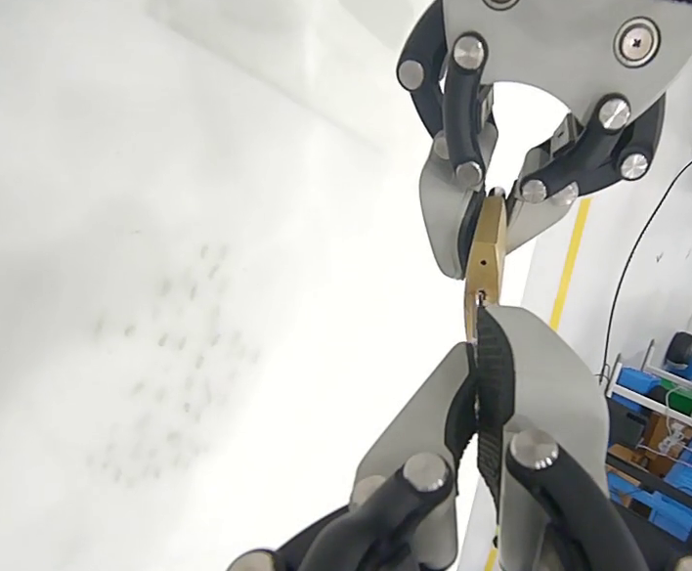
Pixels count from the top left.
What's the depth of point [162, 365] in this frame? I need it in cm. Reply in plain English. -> It's 28.1 centimetres away.
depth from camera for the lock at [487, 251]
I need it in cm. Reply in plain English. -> Approximately 14.7 centimetres.
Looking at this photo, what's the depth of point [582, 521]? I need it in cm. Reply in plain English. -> It's 6.5 centimetres away.
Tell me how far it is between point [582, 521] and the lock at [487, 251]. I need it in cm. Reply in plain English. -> That's roughly 9.6 centimetres.
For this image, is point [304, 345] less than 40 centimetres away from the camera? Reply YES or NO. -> YES
